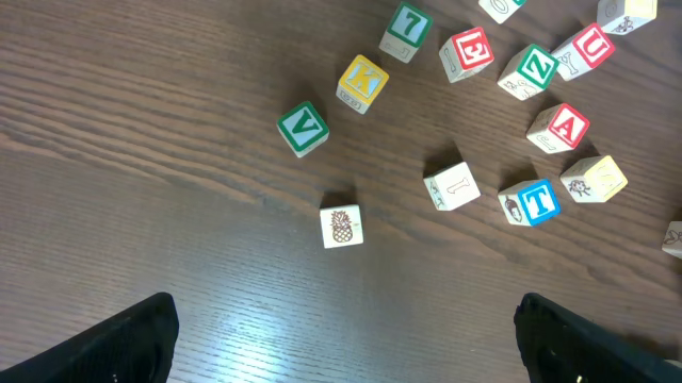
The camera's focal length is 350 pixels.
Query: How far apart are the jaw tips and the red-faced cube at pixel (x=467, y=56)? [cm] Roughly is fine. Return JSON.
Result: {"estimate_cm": 25}
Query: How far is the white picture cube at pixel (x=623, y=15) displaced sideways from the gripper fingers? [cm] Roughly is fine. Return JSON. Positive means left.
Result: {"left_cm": -24}
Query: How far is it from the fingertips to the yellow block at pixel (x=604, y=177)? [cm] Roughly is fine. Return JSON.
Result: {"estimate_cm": 30}
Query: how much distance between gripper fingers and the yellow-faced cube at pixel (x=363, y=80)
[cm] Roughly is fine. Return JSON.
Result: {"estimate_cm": 21}
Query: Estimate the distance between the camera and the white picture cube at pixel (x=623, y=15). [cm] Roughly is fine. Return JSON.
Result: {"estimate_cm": 30}
